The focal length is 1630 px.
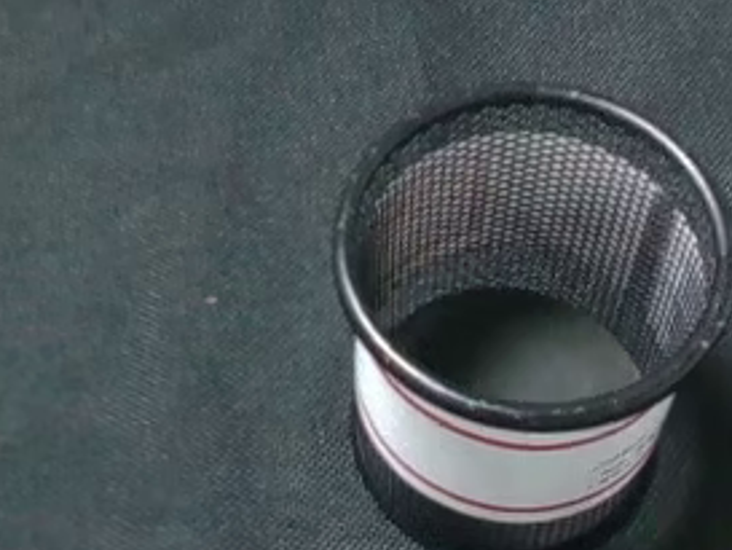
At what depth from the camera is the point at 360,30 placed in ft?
1.678

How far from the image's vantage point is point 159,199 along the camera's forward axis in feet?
1.567

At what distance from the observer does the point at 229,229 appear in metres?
0.472

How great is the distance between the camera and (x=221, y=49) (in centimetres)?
50.7

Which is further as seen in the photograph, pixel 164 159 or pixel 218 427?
pixel 164 159

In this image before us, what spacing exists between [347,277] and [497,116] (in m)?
0.062

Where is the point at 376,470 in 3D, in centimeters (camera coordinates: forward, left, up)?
(41.3, -0.3, -5.0)

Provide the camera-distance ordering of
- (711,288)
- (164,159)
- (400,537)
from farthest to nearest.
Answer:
(164,159) > (400,537) > (711,288)

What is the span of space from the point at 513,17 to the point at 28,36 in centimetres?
15.2

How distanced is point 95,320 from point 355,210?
4.83 inches

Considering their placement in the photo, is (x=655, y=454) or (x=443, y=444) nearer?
(x=443, y=444)

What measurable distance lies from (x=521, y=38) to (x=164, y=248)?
0.131 metres

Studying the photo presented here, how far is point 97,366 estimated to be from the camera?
17.66 inches

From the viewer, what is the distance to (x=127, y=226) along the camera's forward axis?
18.61 inches

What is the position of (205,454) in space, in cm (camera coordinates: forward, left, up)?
(43.5, 4.3, -4.8)

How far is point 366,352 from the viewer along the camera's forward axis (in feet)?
1.214

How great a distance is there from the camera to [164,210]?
476 mm

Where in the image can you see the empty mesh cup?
(537, 323)
